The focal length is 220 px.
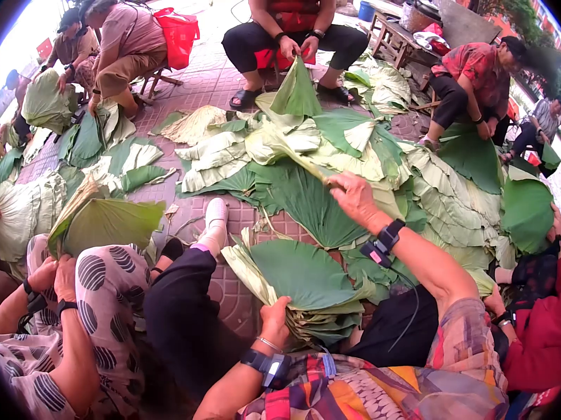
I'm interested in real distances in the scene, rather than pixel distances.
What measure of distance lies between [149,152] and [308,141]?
721 mm

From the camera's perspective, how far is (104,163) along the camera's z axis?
0.820m

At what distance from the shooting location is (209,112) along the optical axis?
0.925m

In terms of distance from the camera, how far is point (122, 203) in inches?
20.76

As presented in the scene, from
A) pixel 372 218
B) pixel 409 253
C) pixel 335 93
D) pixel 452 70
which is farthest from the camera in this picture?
pixel 335 93

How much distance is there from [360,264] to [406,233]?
0.418 m

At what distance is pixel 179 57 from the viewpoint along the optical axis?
876mm

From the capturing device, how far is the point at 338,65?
892 mm

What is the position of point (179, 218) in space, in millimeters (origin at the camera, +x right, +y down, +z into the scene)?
(-388, 31, 763)

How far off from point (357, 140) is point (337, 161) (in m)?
0.134

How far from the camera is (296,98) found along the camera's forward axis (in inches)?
29.83

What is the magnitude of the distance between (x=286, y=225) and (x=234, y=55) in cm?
77.0

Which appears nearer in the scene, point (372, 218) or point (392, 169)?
point (372, 218)

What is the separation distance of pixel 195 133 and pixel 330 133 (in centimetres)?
61.2

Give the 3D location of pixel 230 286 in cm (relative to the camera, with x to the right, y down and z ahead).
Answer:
(-16.8, 25.4, 67.0)

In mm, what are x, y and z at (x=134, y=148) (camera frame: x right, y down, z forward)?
(-721, -299, 850)

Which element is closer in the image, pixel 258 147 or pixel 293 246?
pixel 293 246

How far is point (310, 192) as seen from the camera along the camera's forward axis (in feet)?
2.543

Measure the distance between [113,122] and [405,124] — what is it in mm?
1676

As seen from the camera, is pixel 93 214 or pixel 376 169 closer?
pixel 93 214

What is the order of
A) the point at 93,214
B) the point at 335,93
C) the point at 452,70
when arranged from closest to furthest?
the point at 93,214
the point at 452,70
the point at 335,93

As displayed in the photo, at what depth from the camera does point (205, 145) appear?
0.841 meters

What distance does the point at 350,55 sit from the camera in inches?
31.80
